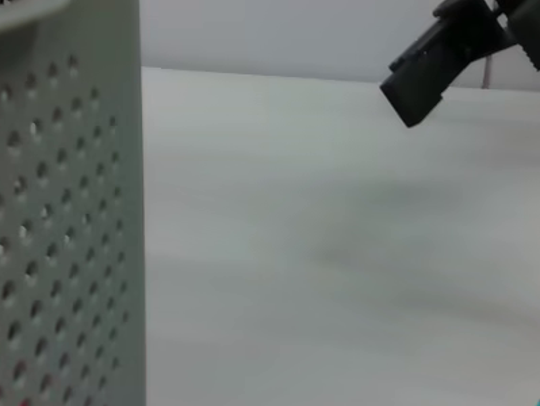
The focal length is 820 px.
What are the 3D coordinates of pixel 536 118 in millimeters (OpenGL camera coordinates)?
(203, 64, -647)

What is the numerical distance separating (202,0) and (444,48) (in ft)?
1.788

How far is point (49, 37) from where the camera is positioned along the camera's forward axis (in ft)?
0.599

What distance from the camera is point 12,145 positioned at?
174 mm

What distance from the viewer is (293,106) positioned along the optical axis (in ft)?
2.251

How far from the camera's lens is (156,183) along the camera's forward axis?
518mm

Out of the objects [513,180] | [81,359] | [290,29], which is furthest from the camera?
[290,29]

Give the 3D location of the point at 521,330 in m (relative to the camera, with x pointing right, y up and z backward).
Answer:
(0.107, -0.055, -0.356)

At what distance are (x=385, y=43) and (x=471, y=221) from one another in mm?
340

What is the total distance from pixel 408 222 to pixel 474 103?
10.26 inches

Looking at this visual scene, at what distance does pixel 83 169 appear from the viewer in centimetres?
20.5

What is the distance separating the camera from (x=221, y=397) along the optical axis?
0.309 meters

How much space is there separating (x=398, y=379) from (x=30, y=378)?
17.3 cm

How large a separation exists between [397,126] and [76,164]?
1.502 feet

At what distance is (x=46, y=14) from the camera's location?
16.4 cm

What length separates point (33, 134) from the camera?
0.592ft

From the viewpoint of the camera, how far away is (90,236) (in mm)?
213

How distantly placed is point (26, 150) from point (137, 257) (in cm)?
7.8

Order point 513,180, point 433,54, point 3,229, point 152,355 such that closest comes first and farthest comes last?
point 3,229, point 433,54, point 152,355, point 513,180

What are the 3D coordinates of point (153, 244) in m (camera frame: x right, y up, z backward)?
(-0.062, -0.022, -0.435)

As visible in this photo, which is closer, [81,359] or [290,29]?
[81,359]

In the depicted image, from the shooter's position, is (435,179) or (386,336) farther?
(435,179)

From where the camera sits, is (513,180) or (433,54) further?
(513,180)
